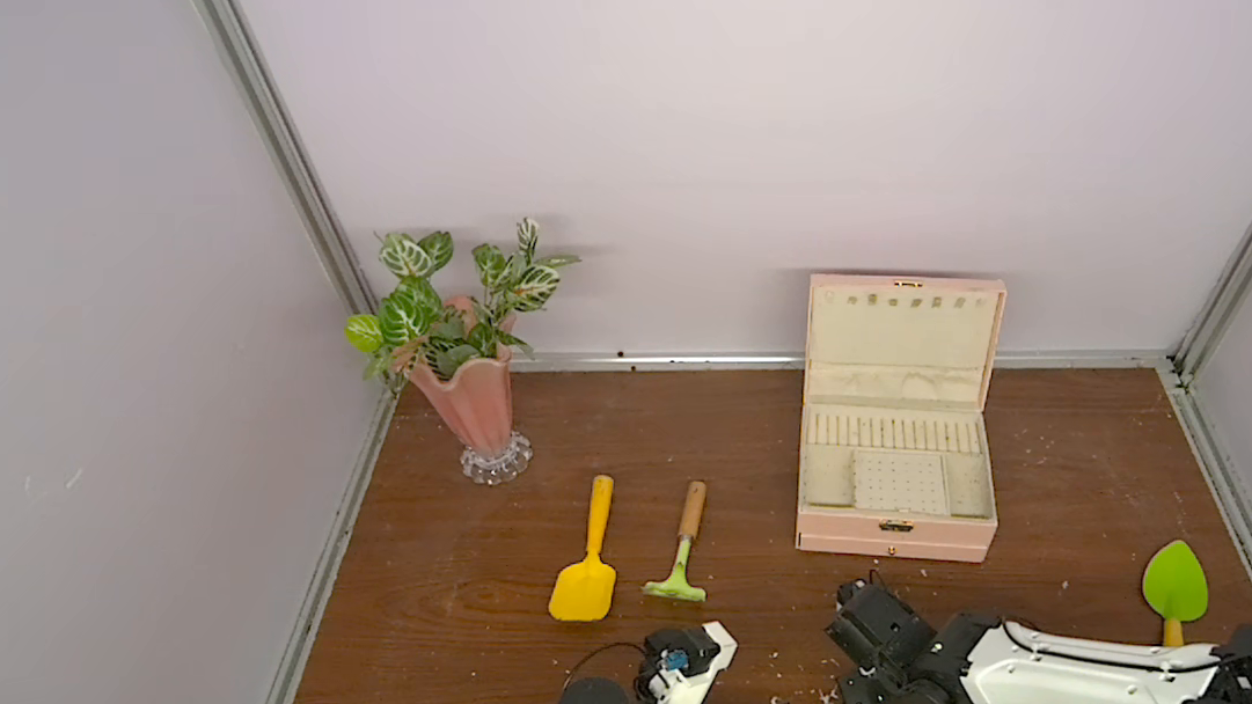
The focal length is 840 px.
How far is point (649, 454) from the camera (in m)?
1.138
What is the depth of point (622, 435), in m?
1.170
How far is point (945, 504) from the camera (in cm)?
98.6
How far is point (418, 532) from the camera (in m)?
1.069
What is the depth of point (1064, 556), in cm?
103.1
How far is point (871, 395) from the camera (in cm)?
108.6
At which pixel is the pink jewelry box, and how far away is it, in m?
(899, 451), 1.049 m
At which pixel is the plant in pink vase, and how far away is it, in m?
(461, 351), 0.966 m
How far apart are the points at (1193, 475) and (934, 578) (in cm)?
40.1
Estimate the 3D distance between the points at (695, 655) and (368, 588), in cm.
53.1
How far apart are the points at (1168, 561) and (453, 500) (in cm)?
89.7
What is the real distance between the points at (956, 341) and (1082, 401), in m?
0.290
